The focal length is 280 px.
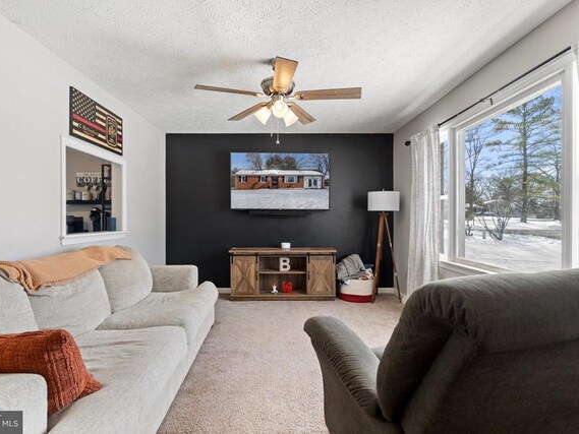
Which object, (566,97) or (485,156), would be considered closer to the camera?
(566,97)

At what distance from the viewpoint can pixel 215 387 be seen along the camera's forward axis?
1.98 m

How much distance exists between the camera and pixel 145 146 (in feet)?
12.3

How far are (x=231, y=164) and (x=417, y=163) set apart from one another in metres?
2.60

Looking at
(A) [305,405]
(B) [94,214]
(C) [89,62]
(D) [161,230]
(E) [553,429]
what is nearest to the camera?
(E) [553,429]

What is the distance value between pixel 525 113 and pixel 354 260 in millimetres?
2666

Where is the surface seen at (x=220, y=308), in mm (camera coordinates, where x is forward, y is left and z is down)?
(3679, 909, 1198)

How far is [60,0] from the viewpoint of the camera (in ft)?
5.52

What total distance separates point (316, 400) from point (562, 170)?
85.5 inches

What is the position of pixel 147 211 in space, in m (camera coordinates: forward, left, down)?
(3.81, 1.96, -0.07)

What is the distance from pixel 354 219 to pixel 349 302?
130cm

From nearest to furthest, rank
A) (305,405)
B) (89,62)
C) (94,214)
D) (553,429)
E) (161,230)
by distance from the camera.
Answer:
(553,429) < (305,405) < (89,62) < (94,214) < (161,230)

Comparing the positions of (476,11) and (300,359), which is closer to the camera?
(476,11)

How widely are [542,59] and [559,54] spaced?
16 cm

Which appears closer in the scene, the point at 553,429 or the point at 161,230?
the point at 553,429

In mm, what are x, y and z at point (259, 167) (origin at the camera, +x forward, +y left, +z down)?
(4363, 461, -766)

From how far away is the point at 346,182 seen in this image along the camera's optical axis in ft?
15.0

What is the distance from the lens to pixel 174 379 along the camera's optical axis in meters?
1.75

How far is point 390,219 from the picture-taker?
15.2 feet

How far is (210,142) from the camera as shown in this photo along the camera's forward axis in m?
4.47

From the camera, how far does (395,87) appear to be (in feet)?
9.70

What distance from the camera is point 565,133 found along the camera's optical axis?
1.86 m

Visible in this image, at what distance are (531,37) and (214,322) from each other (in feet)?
12.0
